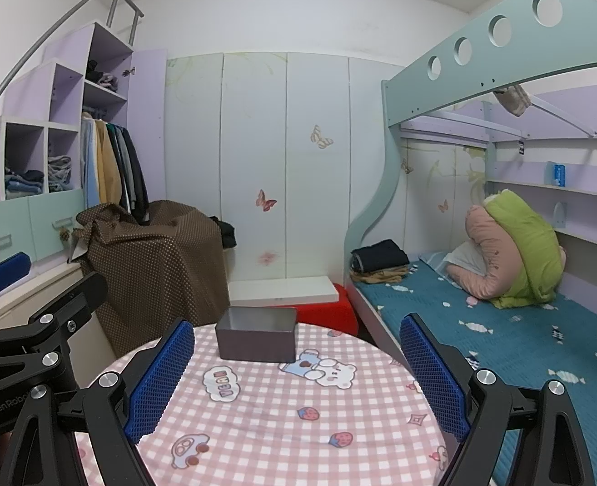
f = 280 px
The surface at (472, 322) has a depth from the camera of 1.1 meters.
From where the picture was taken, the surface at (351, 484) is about 0.2 meters away.
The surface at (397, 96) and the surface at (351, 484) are 1.8 meters apart.
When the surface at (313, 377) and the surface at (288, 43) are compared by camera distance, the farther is the surface at (288, 43).
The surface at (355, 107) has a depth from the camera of 1.6 meters.
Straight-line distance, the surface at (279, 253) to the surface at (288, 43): 1.4 meters.
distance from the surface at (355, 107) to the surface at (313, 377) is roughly 1.7 meters
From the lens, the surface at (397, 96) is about 1.4 meters away.
